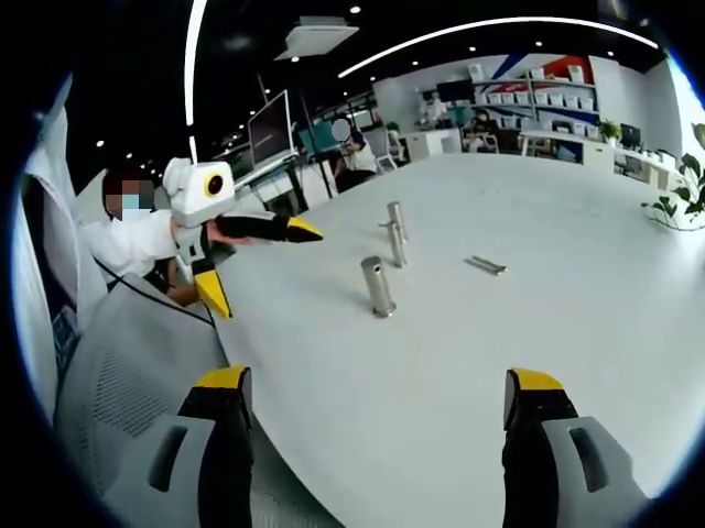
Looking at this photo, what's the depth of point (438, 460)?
Approximately 4.4 in.
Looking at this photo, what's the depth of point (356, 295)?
Approximately 11.3 in.
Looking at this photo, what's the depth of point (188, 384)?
Approximately 7.1 in.
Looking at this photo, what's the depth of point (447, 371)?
Approximately 6.8 in.
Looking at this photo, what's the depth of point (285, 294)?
Approximately 13.0 in.
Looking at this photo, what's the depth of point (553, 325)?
Approximately 6.6 in.
